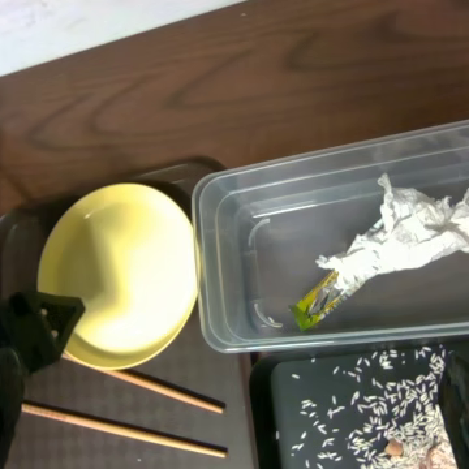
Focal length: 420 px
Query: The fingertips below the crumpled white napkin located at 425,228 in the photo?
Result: yes
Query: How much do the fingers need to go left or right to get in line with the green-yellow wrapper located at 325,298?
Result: right 7.8 cm
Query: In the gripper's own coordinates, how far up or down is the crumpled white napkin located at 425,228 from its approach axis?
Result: down 5.6 cm
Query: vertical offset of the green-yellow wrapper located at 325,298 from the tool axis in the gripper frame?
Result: down 11.7 cm
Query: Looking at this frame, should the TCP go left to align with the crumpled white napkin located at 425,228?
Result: no
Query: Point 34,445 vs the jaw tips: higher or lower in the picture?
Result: lower
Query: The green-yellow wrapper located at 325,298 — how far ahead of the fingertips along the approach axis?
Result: about 21.4 cm
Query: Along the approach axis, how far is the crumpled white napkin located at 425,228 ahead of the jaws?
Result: about 21.5 cm
